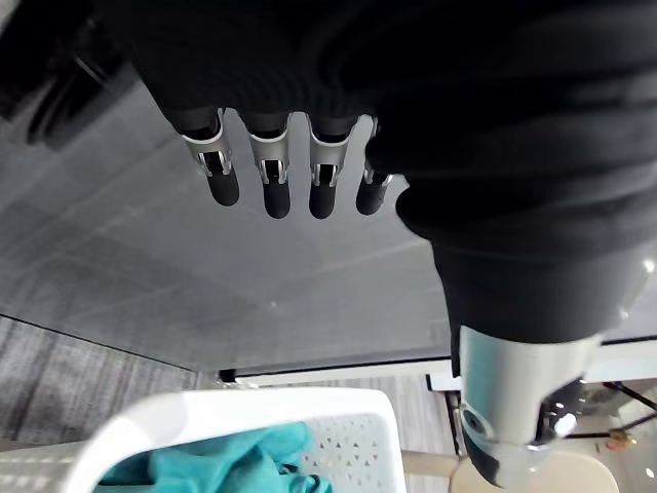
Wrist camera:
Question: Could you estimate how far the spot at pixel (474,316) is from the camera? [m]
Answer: Its depth is about 0.066 metres.

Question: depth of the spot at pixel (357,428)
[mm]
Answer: Around 307 millimetres.

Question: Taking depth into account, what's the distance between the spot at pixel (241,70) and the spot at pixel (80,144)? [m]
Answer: It's about 0.199 metres.

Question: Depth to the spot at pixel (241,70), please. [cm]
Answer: 6.3 centimetres.

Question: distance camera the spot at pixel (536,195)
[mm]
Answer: About 46 millimetres from the camera.

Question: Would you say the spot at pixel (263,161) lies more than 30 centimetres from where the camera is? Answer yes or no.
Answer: No.

